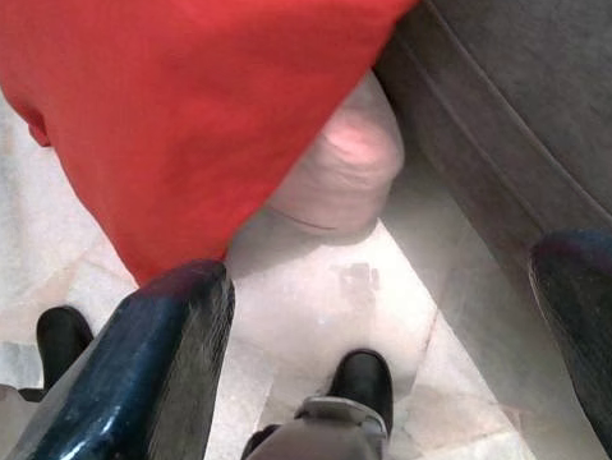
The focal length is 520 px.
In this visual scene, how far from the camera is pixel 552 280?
0.091m

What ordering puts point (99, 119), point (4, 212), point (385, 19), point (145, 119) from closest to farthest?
point (385, 19)
point (145, 119)
point (99, 119)
point (4, 212)

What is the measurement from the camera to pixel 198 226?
0.364 meters

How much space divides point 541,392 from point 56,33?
601 mm

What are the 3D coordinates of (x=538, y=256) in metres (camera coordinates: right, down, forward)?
(0.044, 0.005, 0.096)

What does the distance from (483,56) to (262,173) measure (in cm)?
13.9

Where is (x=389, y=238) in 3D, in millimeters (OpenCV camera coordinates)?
(102, 11, 629)

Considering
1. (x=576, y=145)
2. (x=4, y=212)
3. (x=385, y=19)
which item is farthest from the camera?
(x=4, y=212)

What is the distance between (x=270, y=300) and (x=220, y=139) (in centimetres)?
39.1

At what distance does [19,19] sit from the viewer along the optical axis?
333 millimetres

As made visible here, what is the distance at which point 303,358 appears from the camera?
63.5 cm

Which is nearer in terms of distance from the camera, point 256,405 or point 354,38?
point 354,38

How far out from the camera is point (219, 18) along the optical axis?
0.216 meters

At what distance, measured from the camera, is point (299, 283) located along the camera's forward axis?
639mm

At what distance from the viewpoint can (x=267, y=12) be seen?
8.23 inches

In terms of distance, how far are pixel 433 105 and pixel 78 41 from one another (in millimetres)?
207

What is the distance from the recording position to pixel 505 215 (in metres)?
0.309

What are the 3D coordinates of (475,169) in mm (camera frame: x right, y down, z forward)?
(103, -37, 311)

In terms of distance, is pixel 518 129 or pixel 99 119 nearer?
pixel 518 129

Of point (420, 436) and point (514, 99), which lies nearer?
point (514, 99)

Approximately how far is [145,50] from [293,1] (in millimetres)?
84

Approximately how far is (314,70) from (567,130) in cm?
12.1

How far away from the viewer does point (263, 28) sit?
21.4 cm
